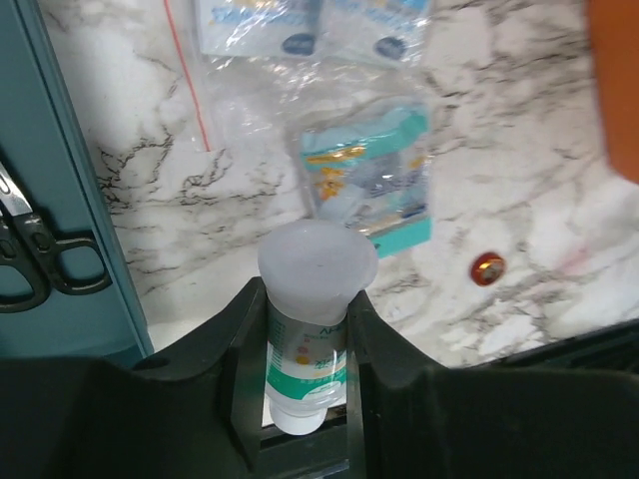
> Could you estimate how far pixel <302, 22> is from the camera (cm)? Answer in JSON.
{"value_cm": 15.6}
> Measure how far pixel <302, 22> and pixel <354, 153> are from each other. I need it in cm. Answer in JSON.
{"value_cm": 6.0}
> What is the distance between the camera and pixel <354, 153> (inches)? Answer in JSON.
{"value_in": 7.3}
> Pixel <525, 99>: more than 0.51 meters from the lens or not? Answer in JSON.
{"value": false}
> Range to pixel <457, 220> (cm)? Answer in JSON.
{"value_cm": 25.3}
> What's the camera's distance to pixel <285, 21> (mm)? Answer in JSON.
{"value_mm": 155}
